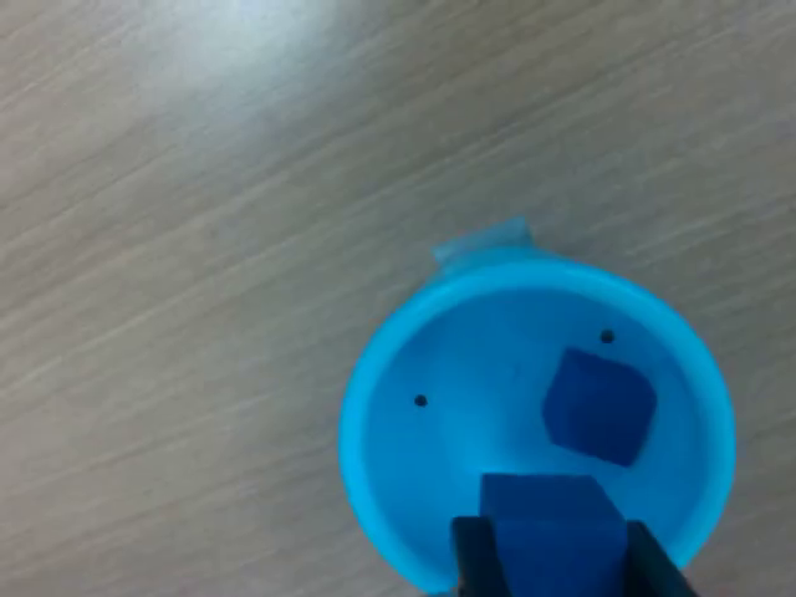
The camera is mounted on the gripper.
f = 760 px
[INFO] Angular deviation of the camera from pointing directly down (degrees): 14°
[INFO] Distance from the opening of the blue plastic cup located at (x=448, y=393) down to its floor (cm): 7.0 centimetres
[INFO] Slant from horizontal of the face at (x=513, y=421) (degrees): 1°
